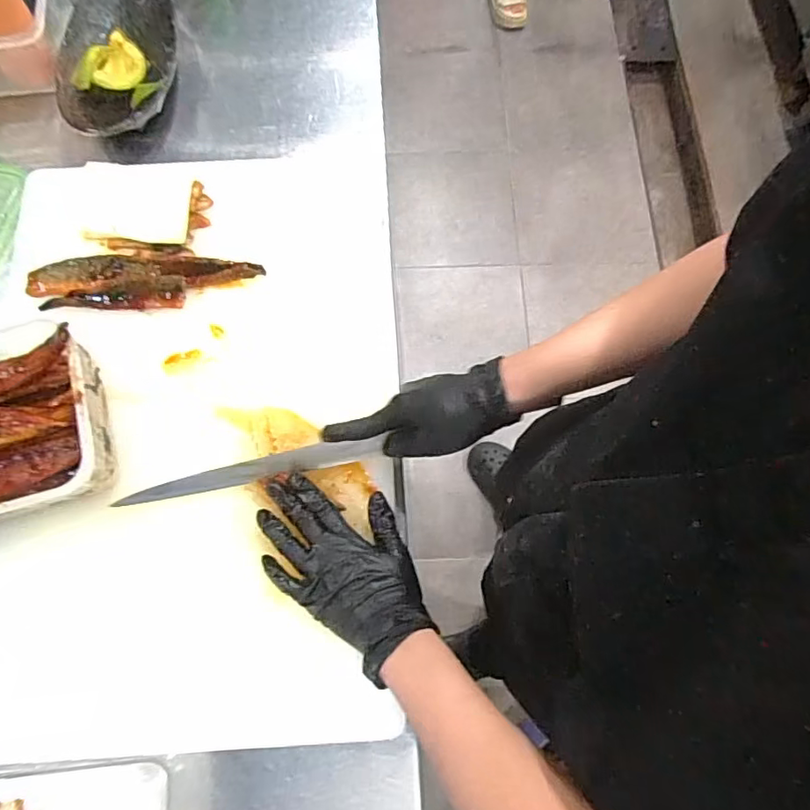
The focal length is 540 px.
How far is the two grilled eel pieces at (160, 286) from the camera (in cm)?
57.4
